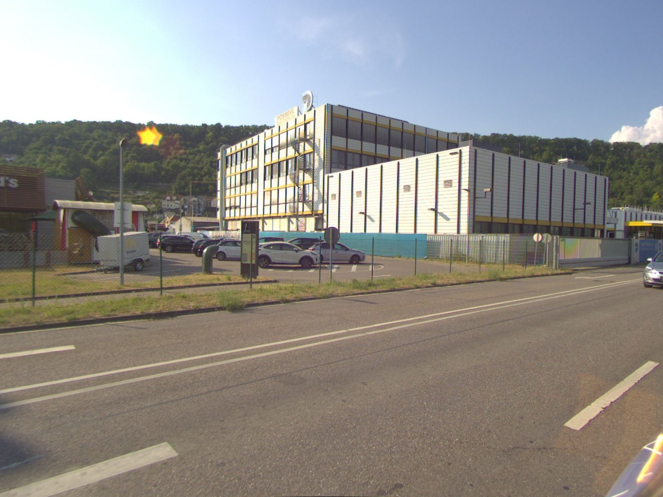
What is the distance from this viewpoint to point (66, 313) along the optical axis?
774 cm

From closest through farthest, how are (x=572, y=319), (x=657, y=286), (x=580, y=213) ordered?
(x=572, y=319), (x=657, y=286), (x=580, y=213)

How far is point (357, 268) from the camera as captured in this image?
2403 centimetres

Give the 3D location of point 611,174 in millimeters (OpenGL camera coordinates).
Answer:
(33310, 8448, -49271)

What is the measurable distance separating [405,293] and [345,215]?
119 feet

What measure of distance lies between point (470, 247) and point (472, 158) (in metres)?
9.31

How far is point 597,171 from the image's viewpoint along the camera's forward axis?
46881mm

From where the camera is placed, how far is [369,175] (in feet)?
147

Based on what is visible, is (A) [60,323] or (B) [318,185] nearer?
(A) [60,323]

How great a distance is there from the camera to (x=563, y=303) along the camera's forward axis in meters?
10.7

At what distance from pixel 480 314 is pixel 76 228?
21.8m

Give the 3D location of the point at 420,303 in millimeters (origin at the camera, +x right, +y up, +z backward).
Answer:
(2222, -1322, -10314)

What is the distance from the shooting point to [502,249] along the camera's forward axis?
1090 inches

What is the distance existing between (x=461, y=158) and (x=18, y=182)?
33.1 meters

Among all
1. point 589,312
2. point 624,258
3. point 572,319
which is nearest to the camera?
point 572,319

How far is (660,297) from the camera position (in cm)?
1207

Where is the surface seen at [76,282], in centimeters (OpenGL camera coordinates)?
(-890, -114, -1428)

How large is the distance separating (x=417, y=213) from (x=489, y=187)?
24.2ft

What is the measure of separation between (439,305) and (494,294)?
325 centimetres

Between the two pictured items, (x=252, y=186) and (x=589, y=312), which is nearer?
(x=589, y=312)

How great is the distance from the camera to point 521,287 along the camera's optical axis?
1432 centimetres

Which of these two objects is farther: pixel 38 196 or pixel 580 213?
pixel 580 213

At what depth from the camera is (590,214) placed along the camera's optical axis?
4648 centimetres
